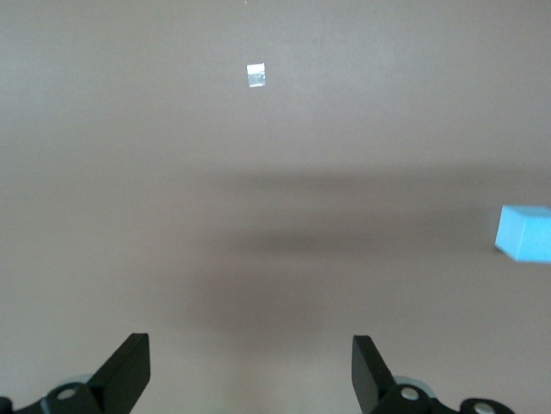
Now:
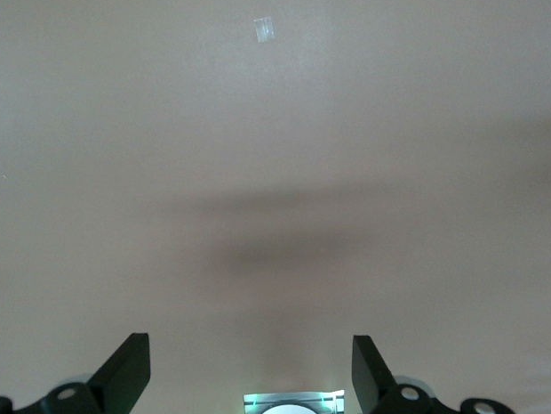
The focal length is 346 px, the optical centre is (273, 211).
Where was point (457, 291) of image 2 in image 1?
[426, 354]
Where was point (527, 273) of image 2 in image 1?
[501, 348]
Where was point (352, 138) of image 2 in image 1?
[334, 191]
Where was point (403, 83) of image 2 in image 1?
[391, 143]
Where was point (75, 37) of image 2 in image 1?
[75, 62]
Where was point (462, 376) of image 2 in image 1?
out of view
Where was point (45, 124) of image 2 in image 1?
[41, 139]
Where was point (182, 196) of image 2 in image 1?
[162, 224]
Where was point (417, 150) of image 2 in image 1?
[399, 211]
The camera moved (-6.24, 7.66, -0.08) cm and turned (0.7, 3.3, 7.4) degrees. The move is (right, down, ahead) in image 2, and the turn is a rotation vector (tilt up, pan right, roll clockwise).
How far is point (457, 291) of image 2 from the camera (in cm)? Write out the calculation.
Same point in image 1: (426, 354)
Lens distortion: small
With the camera's turn undone = (426, 354) rotated by (-0.7, -3.3, -7.4) degrees = (420, 336)
Shift in y = 336 - 291 = 45 px
Pixels from centre = 336 - 211 = 125 px
Depth = (focal length * move down - pixels from centre * move ahead) / shift = (346 * 7.66 - 125 * (-0.08)) / 45 = (2650.36 - (-10)) / 45 = 2660.36 / 45 = 59.1 cm
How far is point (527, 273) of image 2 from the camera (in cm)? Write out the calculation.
Same point in image 1: (501, 348)
Lens distortion: small
With the camera's turn undone = (501, 348) rotated by (-0.7, -3.3, -7.4) degrees = (490, 319)
Shift in y = 319 - 273 = 46 px
Pixels from centre = 319 - 211 = 108 px
Depth = (focal length * move down - pixels from centre * move ahead) / shift = (346 * 7.66 - 108 * (-0.08)) / 46 = (2650.36 - (-8.64)) / 46 = 2659 / 46 = 57.8 cm
